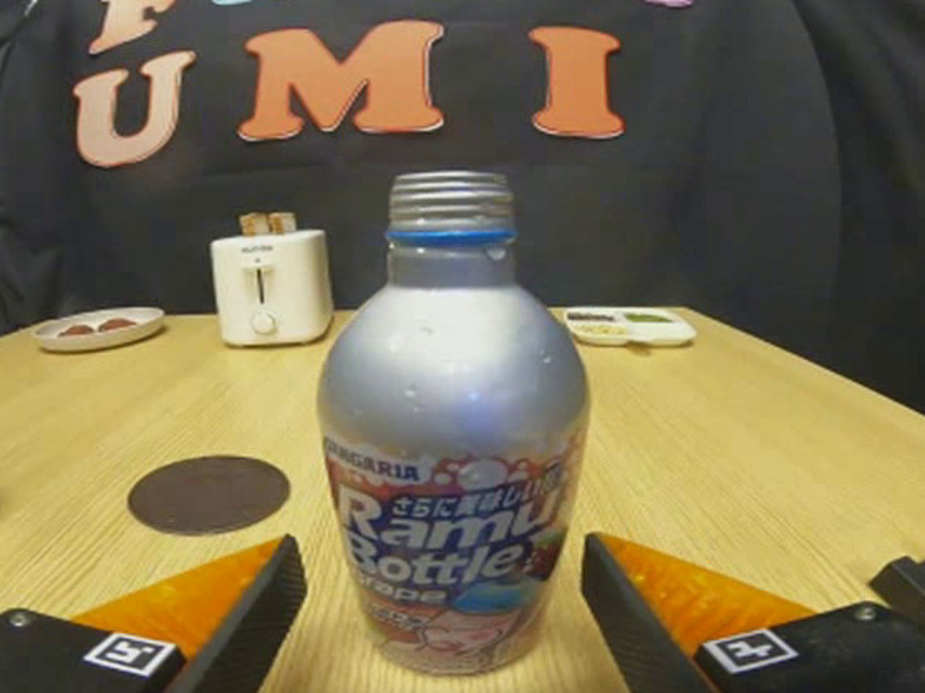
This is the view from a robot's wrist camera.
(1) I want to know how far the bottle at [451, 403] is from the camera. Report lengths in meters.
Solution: 0.106 m
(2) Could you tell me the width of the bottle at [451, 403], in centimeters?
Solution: 5.9 cm
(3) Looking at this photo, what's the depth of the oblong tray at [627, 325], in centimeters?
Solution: 59.5 cm
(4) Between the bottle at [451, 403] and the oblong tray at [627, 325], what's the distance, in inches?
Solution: 21.2 in
